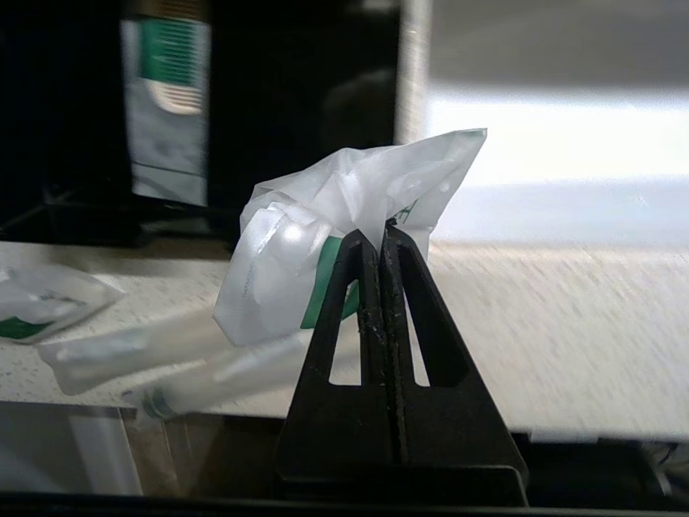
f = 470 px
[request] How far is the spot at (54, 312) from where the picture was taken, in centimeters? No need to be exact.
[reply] The spot at (54, 312) sits about 28 cm away.
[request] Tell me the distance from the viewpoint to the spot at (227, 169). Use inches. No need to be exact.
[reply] 10 in, roughly.
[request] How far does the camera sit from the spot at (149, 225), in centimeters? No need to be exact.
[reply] The spot at (149, 225) sits about 25 cm away.
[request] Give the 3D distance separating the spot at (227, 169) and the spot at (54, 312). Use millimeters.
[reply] Roughly 141 mm in a straight line.
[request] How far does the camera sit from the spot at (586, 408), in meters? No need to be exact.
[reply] Maybe 0.30 m.
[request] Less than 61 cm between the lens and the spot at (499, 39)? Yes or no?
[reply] Yes.
